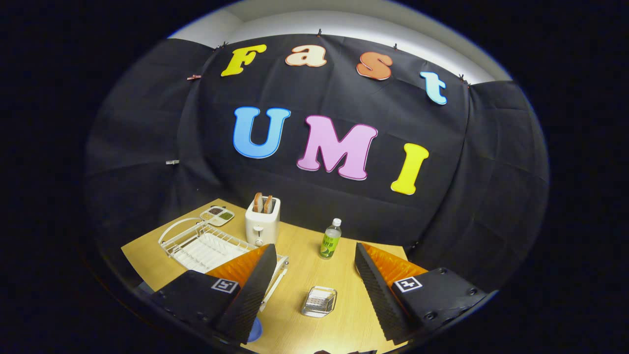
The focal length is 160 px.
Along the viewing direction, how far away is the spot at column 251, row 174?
The camera is 0.834 m from the spot at column 251, row 174.
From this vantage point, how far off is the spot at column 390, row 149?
0.731 m.
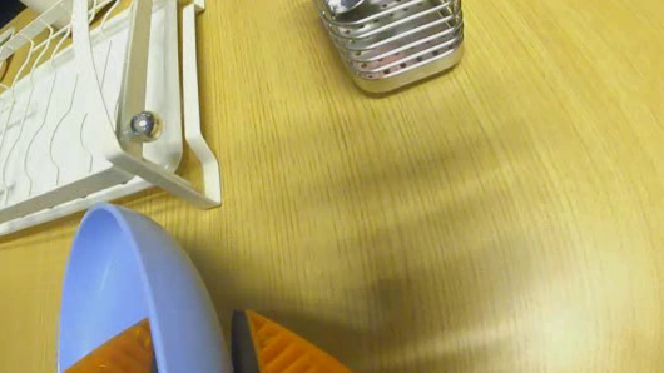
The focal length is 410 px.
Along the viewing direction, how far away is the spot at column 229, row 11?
The camera is 0.320 m from the spot at column 229, row 11.
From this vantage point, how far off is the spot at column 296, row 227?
0.224 m.
